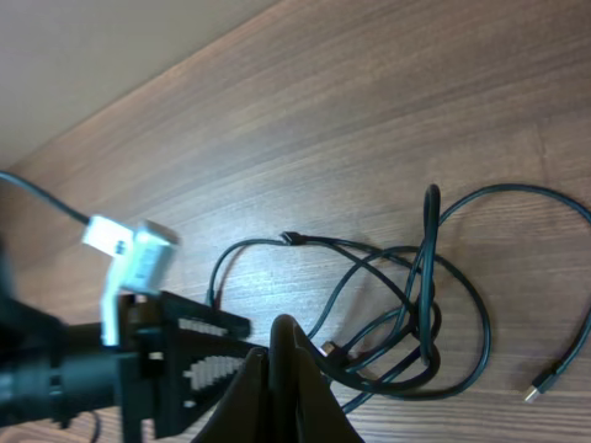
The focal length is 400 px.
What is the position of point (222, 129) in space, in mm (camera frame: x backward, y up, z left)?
(-567, 131, 105)

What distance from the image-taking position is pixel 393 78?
0.44 metres

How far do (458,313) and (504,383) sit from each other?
0.06 m

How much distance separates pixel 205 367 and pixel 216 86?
1.474 feet

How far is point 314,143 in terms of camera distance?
1.568 feet

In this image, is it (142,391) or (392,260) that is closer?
(142,391)

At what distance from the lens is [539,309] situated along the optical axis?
0.33 m

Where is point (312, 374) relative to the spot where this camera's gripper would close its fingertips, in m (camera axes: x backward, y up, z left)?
(0.018, 0.005, -0.007)

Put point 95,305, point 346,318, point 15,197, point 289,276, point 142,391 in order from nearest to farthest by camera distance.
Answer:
point 142,391 < point 346,318 < point 289,276 < point 95,305 < point 15,197

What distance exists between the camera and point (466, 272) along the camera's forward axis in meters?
0.36

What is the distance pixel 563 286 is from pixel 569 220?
5.3 centimetres

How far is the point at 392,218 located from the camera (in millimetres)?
411

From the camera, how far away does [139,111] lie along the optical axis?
2.251ft

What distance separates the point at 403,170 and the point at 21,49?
60.2 centimetres

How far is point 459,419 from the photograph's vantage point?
346mm

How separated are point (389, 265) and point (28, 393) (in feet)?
1.02

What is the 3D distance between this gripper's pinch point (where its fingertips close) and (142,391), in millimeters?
178

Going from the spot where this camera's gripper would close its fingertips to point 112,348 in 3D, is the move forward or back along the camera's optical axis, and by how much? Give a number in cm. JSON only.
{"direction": "forward", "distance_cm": 14.7}

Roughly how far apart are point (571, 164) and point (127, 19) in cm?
57.7

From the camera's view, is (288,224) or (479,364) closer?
(479,364)

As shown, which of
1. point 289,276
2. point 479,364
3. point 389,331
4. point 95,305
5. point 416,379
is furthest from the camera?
point 95,305

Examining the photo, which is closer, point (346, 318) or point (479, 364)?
point (479, 364)

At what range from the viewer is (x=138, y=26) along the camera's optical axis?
57.6 centimetres

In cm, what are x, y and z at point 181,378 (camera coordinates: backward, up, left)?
(-24.5, -9.7, 7.1)

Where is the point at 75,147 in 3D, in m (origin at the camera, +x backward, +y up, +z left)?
(-0.784, 0.150, 0.442)

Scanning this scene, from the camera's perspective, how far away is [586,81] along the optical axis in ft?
1.12

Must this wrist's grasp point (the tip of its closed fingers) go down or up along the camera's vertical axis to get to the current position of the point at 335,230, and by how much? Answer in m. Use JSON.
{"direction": "up", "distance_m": 0.025}
